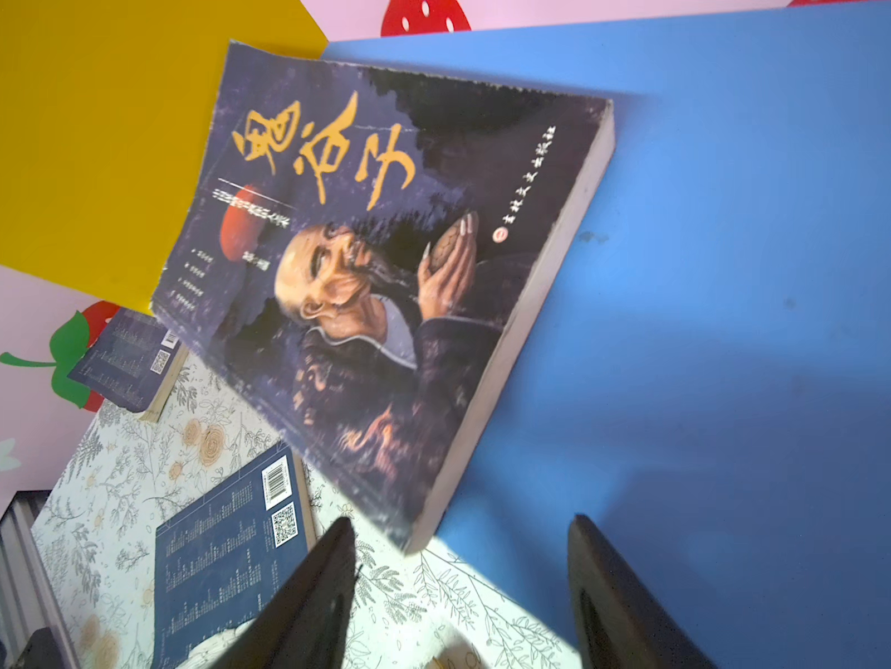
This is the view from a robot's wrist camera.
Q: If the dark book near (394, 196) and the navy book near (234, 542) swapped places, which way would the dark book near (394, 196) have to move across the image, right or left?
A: Left
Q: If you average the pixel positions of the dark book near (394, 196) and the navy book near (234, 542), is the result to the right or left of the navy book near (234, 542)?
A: Right
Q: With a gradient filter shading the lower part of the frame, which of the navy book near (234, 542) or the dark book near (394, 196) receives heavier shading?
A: The navy book
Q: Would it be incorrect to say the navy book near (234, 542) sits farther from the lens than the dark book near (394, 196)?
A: No
